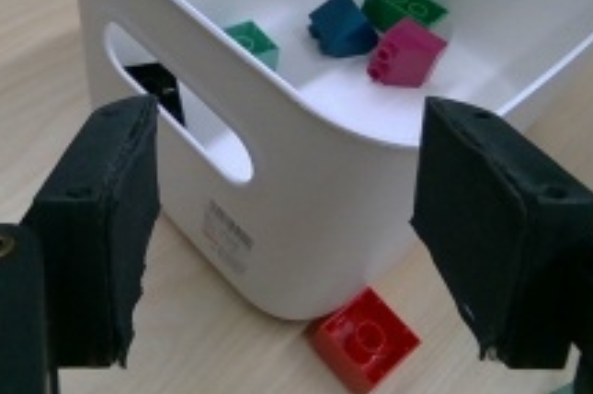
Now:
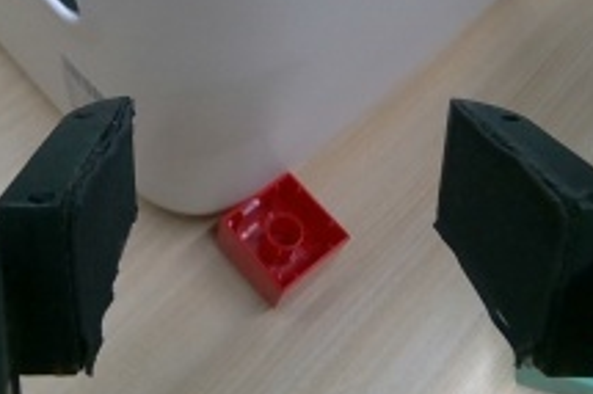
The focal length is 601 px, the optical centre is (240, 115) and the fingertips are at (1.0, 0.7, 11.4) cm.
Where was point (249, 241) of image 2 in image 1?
[338, 342]
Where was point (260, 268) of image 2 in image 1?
[347, 365]
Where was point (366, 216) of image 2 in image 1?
[427, 321]
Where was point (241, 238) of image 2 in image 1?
[332, 340]
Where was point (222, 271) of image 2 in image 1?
[316, 368]
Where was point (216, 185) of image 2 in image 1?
[313, 297]
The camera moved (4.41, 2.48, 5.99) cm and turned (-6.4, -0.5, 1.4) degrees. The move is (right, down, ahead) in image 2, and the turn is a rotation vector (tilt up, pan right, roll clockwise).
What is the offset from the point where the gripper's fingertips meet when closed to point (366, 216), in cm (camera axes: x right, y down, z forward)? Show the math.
In image 1: (427, 321)
Lens distortion: small
Corrected for the turn = (427, 321) rotated by (6.4, 0.5, -1.4) degrees = (431, 244)
Parallax in x = 431 - 366 = 65 px
Pixels from centre = 431 - 240 = 191 px
Depth = (focal length × move right - pixels from centre × move ahead) / parallax = (601 × 4.41 - 191 × 5.99) / 65 = (2650.41 - 1144.09) / 65 = 1506.32 / 65 = 23.2 cm
Right of the camera = (x - centre x) × depth / focal length = (366 - 240) × 23.2 / 601 = 4.9 cm
Down from the camera = (y - centre y) × depth / focal length = (216 - 115) × 23.2 / 601 = 3.9 cm
Offset = (right, down, depth) - fingertips = (4.9, 3.9, 23.2) - (1.0, 0.7, 11.4) = (3.9, 3.2, 11.8) cm
Between the fingers? no
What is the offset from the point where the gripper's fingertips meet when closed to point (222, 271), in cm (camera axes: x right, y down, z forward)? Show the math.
In image 1: (316, 368)
Lens distortion: small
Corrected for the turn = (316, 368) rotated by (6.4, 0.5, -1.4) degrees = (323, 291)
Parallax in x = 323 - 222 = 101 px
Pixels from centre = 323 - 240 = 83 px
Depth = (focal length × move right - pixels from centre × move ahead) / parallax = (601 × 4.41 - 83 × 5.99) / 101 = (2650.41 - 497.17) / 101 = 2153.24 / 101 = 21.3 cm
Right of the camera = (x - centre x) × depth / focal length = (222 - 240) × 21.3 / 601 = -0.6 cm
Down from the camera = (y - centre y) × depth / focal length = (271 - 115) × 21.3 / 601 = 5.5 cm
Offset = (right, down, depth) - fingertips = (-0.6, 5.5, 21.3) - (1.0, 0.7, 11.4) = (-1.6, 4.8, 9.9) cm
Between the fingers? no
